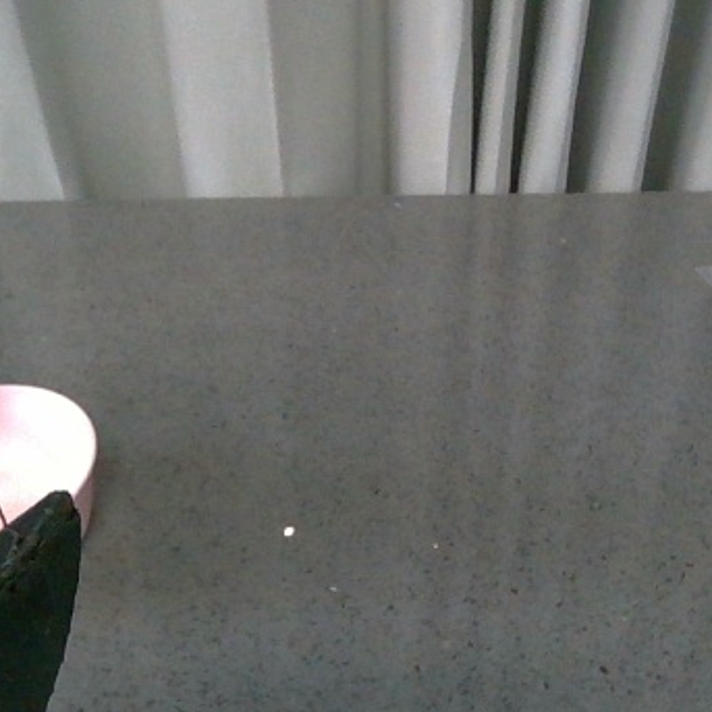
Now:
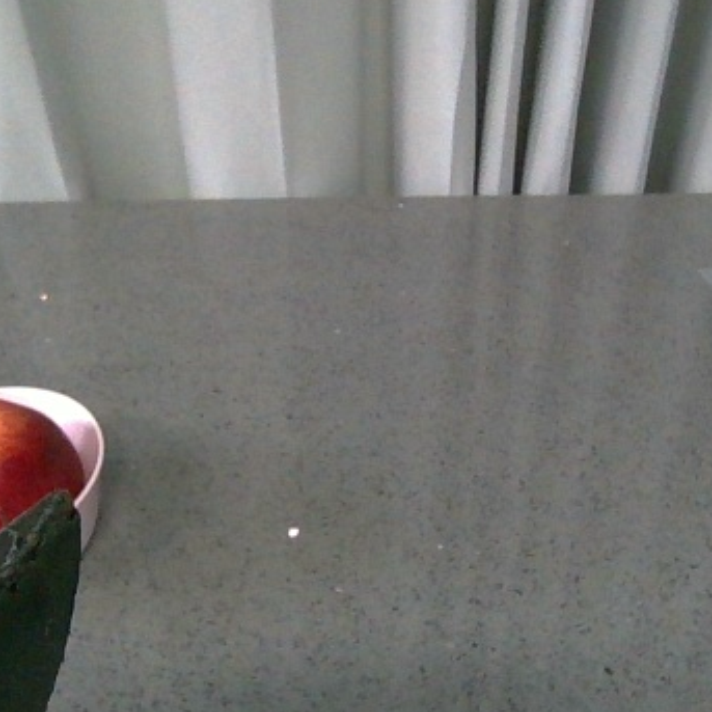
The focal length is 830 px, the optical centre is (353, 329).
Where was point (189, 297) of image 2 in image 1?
[186, 297]
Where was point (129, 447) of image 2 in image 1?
[125, 446]
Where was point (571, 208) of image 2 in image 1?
[568, 207]
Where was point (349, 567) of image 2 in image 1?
[344, 566]
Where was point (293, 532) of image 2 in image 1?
[289, 531]
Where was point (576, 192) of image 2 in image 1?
[572, 190]
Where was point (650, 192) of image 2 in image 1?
[647, 190]
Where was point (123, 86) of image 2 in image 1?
[119, 85]
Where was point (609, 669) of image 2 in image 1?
[604, 668]
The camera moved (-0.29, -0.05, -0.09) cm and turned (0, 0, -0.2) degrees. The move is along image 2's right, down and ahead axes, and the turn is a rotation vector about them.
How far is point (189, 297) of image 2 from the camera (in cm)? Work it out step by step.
In image 1: (186, 297)
Lens distortion: small
Corrected for the turn = (186, 297) rotated by (0, 0, 0.2) degrees = (186, 296)
Parallax in x = 186 − 189 = -3 px, too small to triangulate
Depth by eye ≈ 60.5 cm
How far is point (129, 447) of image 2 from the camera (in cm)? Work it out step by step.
In image 1: (125, 446)
Lens distortion: small
Corrected for the turn = (125, 446) rotated by (0, 0, 0.2) degrees = (125, 445)
Parallax in x = 125 − 129 = -4 px, too small to triangulate
Depth by eye ≈ 46.3 cm
